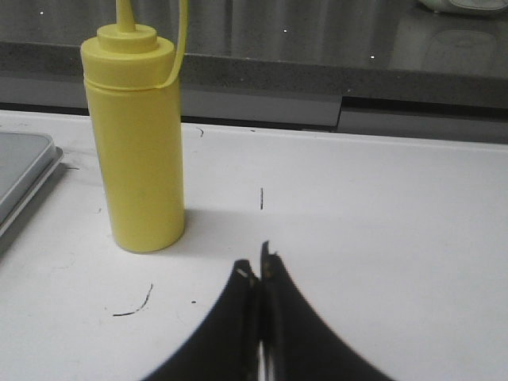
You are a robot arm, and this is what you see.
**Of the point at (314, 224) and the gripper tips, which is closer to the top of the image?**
the point at (314, 224)

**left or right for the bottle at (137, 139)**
left

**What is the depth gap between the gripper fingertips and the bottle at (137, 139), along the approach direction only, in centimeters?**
16

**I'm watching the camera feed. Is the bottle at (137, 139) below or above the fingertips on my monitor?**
above

